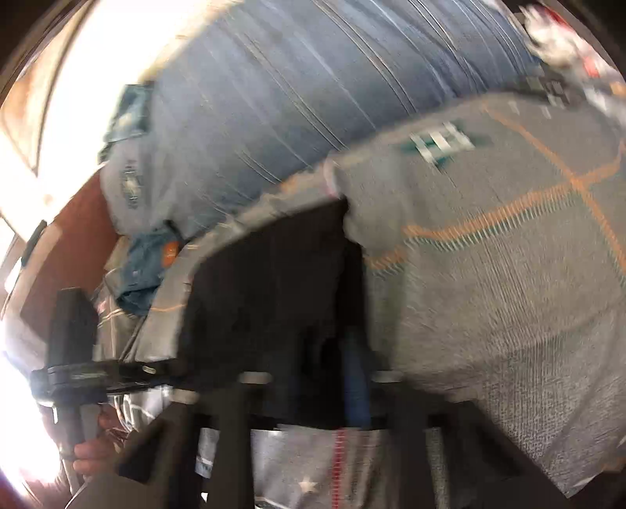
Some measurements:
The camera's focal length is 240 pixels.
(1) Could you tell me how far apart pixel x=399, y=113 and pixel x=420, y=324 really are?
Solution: approximately 370 millimetres
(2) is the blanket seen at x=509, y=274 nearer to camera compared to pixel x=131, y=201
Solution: yes
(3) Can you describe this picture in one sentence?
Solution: A wrist or hand-held gripper camera looks over grey fabric with orange stitching, with a dark piece of cloth near the jaws, a rolled or bunched blue denim item behind it, and a hand at the lower left.
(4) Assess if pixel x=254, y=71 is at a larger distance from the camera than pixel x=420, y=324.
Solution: yes
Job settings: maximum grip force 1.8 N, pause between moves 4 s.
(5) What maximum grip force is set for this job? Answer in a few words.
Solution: 1.8 N
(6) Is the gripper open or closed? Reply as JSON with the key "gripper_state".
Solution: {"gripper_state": "open"}
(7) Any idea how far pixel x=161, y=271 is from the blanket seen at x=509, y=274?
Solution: approximately 694 millimetres
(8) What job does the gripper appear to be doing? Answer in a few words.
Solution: Handling a dark cloth item
